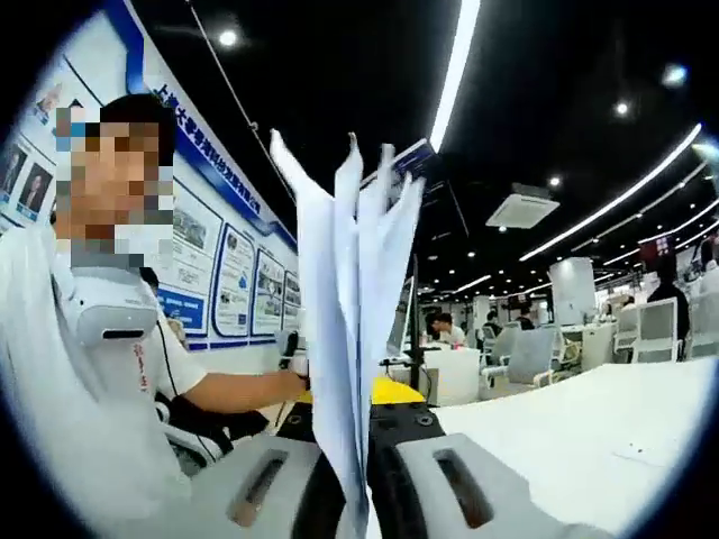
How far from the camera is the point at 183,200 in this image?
1.37 metres

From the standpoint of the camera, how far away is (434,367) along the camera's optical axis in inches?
73.57

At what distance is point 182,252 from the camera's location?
4.609 ft

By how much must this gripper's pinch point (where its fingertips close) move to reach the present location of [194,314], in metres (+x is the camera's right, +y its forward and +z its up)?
(-1.334, 1.409, -0.283)

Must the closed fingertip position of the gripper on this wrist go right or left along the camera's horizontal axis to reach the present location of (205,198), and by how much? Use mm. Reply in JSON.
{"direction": "left", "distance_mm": 1347}

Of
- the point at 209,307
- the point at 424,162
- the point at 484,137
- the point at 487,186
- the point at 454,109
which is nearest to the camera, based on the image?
the point at 424,162

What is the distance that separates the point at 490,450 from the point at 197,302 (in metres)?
2.03

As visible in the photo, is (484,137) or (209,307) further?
(484,137)

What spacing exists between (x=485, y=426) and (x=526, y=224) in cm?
368.4

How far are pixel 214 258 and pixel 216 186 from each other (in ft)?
2.19

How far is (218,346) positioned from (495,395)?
2.40 meters

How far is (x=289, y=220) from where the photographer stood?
3.82 meters

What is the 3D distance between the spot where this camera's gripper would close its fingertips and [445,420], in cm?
48.0

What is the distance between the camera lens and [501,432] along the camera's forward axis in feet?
1.08

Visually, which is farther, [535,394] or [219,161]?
[219,161]

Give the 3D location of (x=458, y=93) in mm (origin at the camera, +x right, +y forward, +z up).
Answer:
(759, 1307, 1377)

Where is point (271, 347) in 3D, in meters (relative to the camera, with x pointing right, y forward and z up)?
(-1.239, 3.021, -1.045)

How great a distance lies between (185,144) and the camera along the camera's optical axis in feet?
4.16

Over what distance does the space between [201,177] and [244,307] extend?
1.45 meters

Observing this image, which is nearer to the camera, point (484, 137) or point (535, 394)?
point (535, 394)

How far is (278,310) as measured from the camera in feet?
11.13

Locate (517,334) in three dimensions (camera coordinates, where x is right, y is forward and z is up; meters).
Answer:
(1.455, 1.785, -0.568)

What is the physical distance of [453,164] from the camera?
8.623ft

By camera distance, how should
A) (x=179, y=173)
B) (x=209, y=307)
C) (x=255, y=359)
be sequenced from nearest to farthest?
(x=179, y=173), (x=209, y=307), (x=255, y=359)

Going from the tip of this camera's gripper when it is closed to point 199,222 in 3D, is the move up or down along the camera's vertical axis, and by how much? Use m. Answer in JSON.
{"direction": "up", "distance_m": 0.468}

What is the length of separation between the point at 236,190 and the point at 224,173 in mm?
278

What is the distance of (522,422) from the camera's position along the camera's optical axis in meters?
0.34
